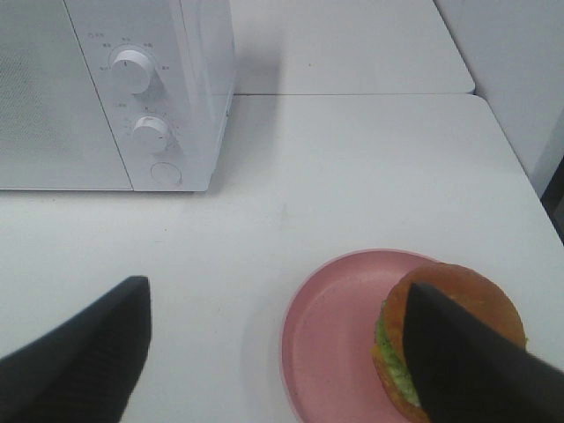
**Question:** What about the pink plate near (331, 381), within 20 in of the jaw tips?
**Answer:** Yes.

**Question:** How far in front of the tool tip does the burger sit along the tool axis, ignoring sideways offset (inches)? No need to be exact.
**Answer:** Roughly 7 in.

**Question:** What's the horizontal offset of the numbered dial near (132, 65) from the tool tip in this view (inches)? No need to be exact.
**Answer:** Left: 5 in.

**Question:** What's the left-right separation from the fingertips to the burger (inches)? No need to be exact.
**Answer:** Right: 6 in.

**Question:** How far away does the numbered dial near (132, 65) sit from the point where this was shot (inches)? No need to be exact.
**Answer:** Roughly 16 in.

